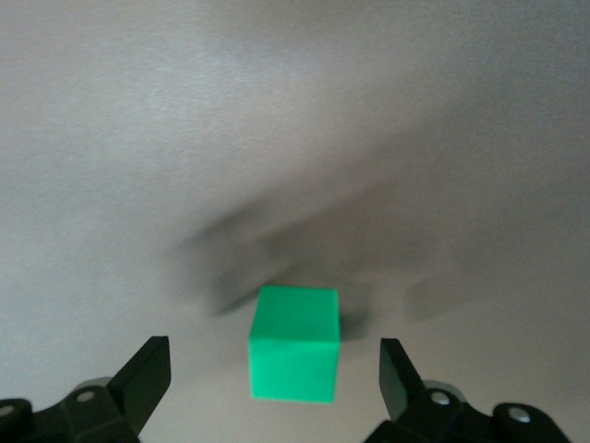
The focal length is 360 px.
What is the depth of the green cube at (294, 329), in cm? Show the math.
True size ~ 4.6 cm
Endpoints: (291, 399), (297, 287)
Apparent size = sqrt((297 - 291)**2 + (399 - 287)**2) = 112 px
Distance from the camera = focal length * true size / apparent size = 360 * 4.6 / 112 = 14.8 cm
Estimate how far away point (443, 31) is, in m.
0.114
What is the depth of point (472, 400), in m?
0.181
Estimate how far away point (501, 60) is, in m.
0.117
